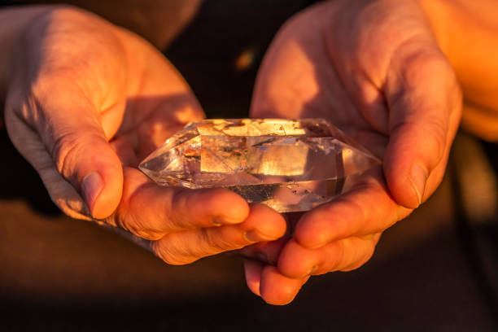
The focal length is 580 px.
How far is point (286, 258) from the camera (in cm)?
21.9
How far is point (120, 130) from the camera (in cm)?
28.2
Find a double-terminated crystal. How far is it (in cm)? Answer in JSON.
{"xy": [263, 159], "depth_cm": 25.2}
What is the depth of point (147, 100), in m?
0.306
